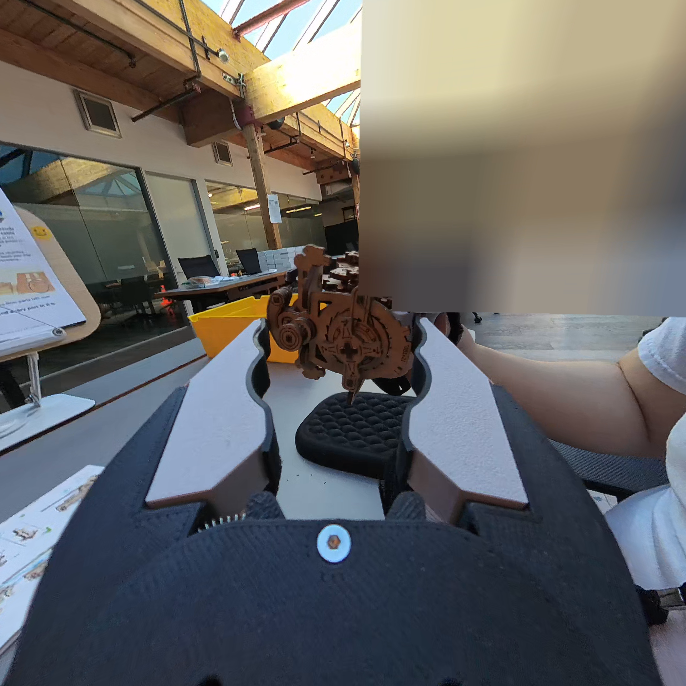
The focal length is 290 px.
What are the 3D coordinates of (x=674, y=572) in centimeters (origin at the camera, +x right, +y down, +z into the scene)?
(20.5, 14.2, 17.8)

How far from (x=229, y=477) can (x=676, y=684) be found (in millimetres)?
229

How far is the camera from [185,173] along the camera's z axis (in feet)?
15.94

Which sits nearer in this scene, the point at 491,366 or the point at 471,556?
the point at 471,556

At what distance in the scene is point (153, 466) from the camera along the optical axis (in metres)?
0.07

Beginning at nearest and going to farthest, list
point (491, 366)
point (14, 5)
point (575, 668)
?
1. point (575, 668)
2. point (491, 366)
3. point (14, 5)

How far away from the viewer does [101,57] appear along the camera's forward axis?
3.42 meters

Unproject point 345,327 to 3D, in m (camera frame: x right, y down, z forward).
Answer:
(0.001, -0.007, 0.135)

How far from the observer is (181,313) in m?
4.92

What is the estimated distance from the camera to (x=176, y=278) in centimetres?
476.4

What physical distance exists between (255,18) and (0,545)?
5841 millimetres

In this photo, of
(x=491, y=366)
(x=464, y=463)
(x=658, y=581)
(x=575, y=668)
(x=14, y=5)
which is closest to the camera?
(x=575, y=668)

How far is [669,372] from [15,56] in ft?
17.95

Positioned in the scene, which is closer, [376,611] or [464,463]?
[376,611]

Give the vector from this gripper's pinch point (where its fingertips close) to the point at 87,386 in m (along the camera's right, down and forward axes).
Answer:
(-0.528, 0.105, 0.443)

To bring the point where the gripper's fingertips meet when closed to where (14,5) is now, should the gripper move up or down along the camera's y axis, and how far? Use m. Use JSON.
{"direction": "up", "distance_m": 3.098}

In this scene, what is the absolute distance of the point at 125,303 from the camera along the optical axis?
4.12m

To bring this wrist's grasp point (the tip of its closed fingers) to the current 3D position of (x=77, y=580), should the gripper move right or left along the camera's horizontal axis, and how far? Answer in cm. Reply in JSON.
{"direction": "left", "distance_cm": 4.5}

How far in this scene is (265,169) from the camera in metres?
4.62

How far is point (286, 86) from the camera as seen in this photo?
3985 millimetres

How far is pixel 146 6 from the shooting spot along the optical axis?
9.339ft

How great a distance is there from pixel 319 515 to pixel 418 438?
208mm

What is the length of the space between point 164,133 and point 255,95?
5.251 ft

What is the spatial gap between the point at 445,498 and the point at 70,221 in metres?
5.07

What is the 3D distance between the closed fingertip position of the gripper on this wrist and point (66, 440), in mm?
485

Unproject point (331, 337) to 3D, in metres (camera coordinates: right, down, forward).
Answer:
(-0.006, -0.003, 0.140)
